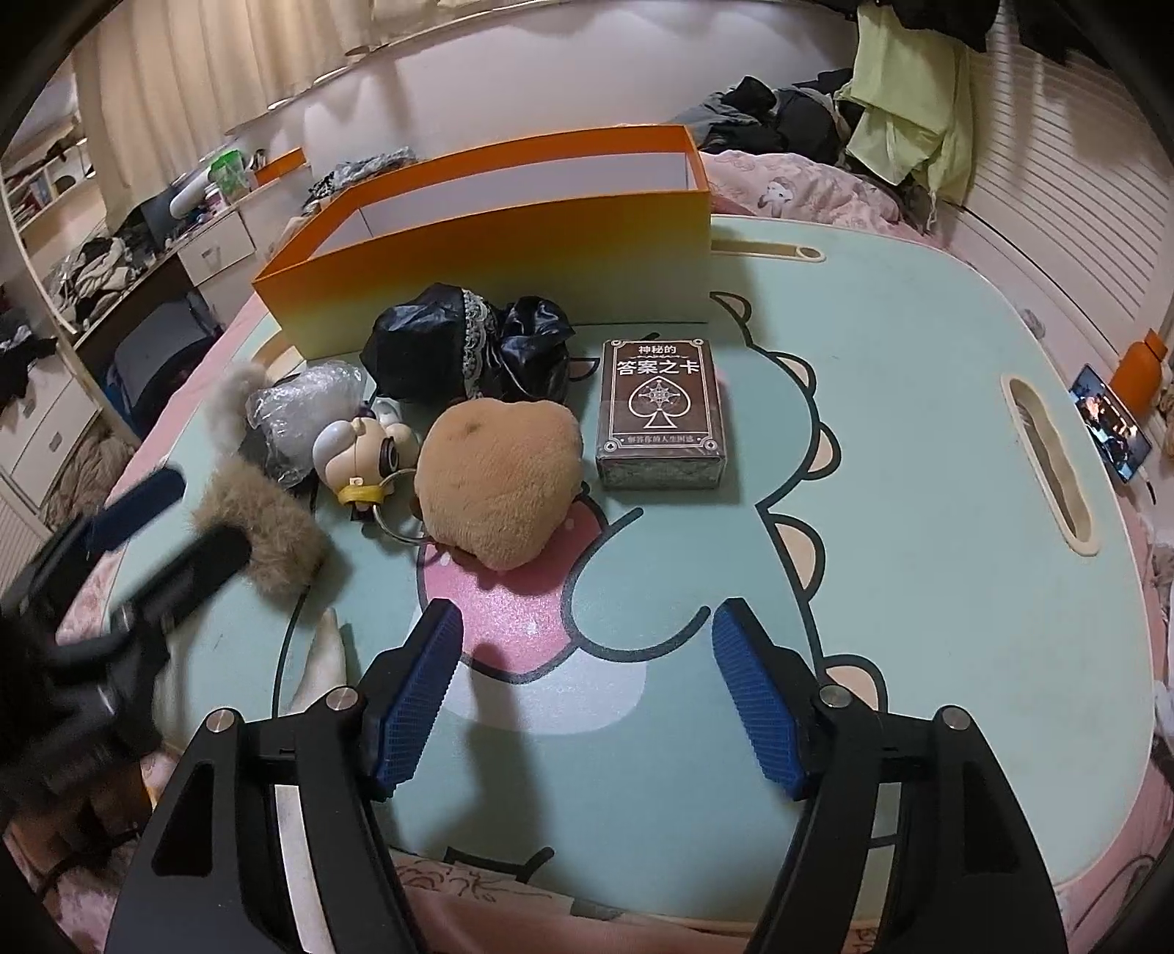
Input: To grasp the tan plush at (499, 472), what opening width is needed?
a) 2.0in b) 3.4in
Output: a) 2.0in
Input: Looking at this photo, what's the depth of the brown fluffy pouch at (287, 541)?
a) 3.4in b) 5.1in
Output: b) 5.1in
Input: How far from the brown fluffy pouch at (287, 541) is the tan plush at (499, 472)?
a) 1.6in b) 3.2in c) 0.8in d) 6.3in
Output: b) 3.2in
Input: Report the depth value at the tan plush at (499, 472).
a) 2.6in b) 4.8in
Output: b) 4.8in
